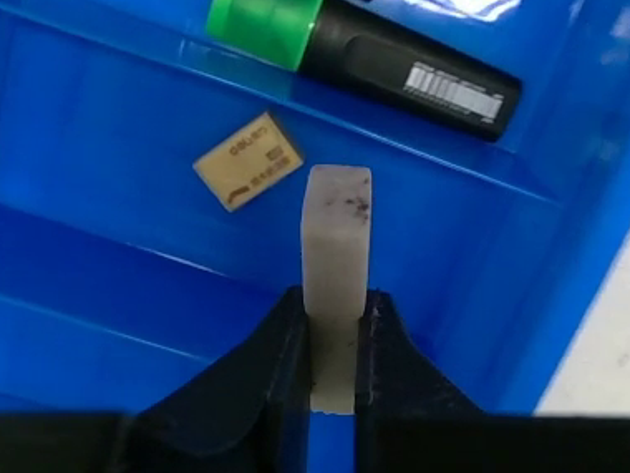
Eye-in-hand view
From where the picture was taken, the surface at (x=334, y=186) is about 12.3 centimetres away.
From where the picture was taken, the surface at (x=261, y=414) is about 7.9 centimetres away.
From where the picture was taken, the surface at (x=125, y=351) is about 26.7 centimetres away.
